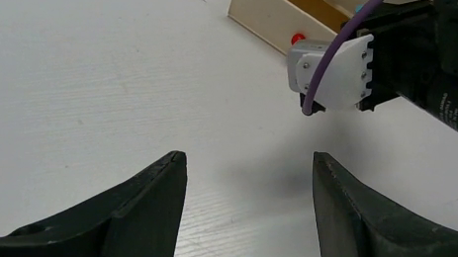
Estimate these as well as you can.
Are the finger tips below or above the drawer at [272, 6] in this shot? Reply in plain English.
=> The finger tips appear below the drawer at [272, 6] in the shot.
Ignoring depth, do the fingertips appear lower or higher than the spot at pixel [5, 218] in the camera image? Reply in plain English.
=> The fingertips are higher in the camera image.
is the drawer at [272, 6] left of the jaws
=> no
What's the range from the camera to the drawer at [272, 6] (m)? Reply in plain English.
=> Roughly 0.508 m.
